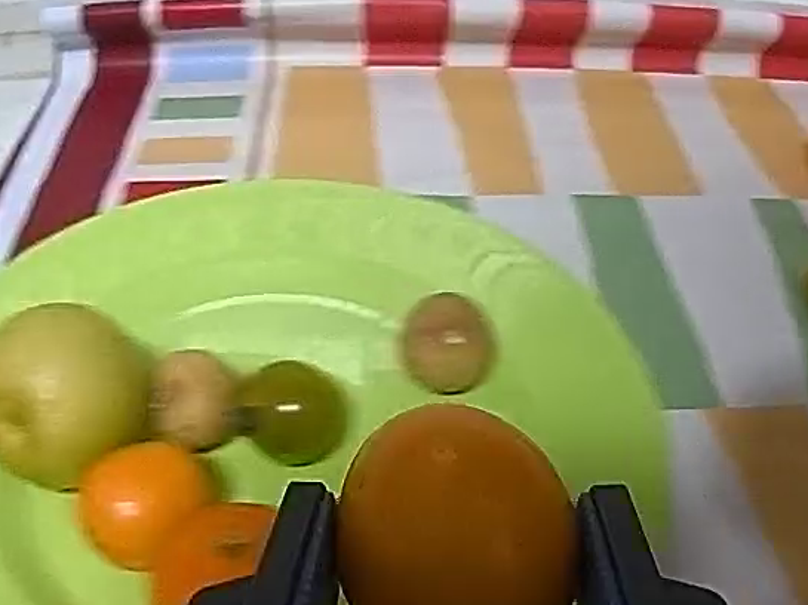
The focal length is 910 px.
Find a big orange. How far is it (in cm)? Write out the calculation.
Location: (452, 525)
Edge pixels: (335, 542), (575, 542)
Size in the image = 575 - 335 = 240 px
Actual size ≈ 3.0 cm
Depth = focal length * actual size / size in the image = 910 * 3.0 / 240 = 11.4 cm
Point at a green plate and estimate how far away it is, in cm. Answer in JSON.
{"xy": [0, 599], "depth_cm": 19.4}
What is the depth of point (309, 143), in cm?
38.1
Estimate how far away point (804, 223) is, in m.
0.357
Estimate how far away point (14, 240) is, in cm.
32.2
